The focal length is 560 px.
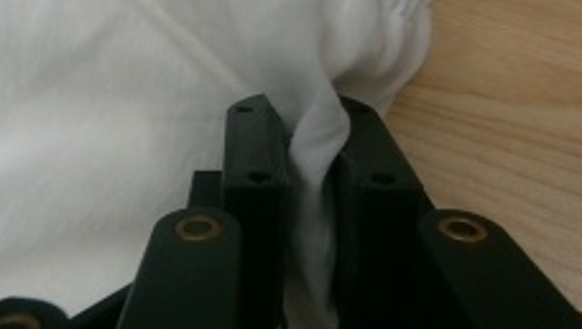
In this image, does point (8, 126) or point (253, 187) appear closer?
point (253, 187)

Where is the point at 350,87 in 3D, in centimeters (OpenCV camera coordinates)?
(1.0, -1.4, 10.0)

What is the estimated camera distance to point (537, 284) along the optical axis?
0.063 metres

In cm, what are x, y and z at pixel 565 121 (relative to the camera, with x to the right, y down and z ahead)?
(5.6, -0.9, 11.9)

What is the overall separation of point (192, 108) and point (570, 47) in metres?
0.085

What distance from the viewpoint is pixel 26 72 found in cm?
10.9

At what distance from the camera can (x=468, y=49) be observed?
0.127 metres

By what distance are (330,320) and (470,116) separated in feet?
0.192

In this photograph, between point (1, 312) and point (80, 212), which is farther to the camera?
point (80, 212)

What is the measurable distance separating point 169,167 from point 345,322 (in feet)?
0.144

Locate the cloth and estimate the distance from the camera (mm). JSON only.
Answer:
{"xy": [19, 44], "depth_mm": 110}

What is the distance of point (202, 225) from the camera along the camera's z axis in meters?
0.071

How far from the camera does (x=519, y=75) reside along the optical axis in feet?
0.407

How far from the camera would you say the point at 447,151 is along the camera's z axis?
11.7 cm

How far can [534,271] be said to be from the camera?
0.065 m

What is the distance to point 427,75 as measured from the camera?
0.115 m

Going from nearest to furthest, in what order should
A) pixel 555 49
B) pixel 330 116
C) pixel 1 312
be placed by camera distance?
pixel 1 312, pixel 330 116, pixel 555 49

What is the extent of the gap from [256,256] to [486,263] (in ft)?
0.094
